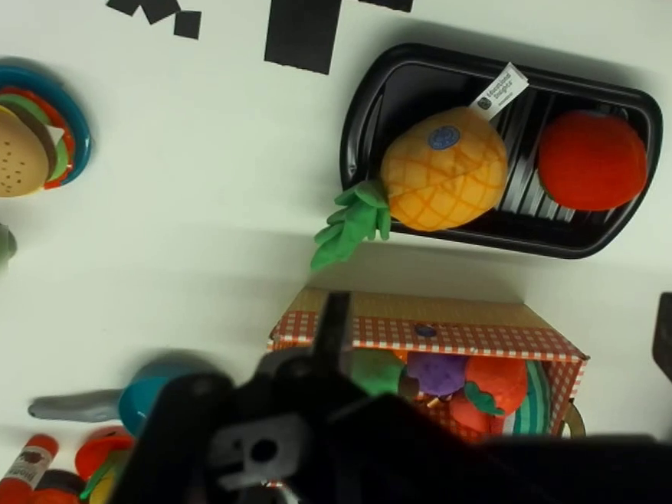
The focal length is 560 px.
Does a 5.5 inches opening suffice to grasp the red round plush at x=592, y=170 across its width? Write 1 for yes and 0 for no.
1
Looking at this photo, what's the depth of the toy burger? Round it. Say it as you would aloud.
fifteen inches
